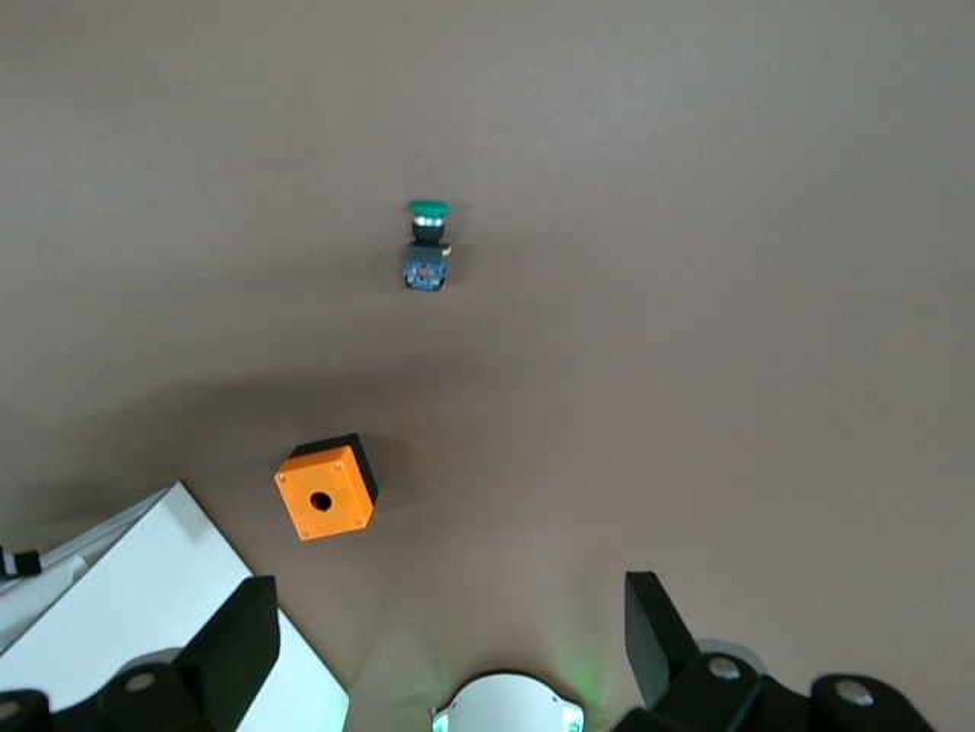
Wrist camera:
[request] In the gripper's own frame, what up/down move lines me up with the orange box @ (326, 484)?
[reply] Shift 100 mm down.
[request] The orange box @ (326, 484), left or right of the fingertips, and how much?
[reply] 146 mm to the left or so.
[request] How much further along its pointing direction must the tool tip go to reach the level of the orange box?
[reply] It's 403 mm.
